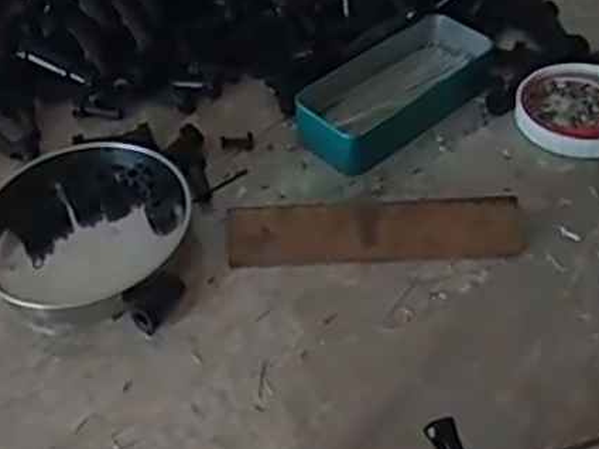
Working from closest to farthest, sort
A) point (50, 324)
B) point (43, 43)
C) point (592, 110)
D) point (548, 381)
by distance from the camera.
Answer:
point (548, 381)
point (50, 324)
point (592, 110)
point (43, 43)

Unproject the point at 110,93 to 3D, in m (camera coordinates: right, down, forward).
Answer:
(-0.149, -0.103, 0.657)

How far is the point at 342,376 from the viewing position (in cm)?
47.5

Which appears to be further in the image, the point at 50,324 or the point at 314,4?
the point at 314,4

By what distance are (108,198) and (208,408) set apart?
18.9 cm

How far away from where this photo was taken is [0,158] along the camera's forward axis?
2.025ft

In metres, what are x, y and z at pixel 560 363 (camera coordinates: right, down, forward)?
(0.146, 0.078, 0.474)

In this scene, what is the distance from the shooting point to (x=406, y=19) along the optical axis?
2.145 feet

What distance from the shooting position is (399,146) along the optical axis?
0.602 meters

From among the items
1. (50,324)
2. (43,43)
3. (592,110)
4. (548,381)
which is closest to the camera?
(548,381)

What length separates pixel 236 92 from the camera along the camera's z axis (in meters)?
0.670

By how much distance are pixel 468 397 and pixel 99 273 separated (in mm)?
245

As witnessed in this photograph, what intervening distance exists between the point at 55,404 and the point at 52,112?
270 mm

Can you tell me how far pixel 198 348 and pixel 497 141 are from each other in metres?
0.271

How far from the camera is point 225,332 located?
500 millimetres

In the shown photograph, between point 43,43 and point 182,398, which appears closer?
point 182,398

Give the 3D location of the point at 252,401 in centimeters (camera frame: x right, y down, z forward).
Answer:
(-2.7, 9.9, 46.5)

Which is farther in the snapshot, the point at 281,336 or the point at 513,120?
the point at 513,120

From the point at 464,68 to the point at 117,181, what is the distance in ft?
0.911

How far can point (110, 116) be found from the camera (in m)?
0.649

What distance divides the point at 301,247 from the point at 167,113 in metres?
0.185

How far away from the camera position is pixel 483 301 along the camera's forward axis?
507 millimetres

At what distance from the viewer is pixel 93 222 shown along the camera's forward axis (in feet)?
1.907
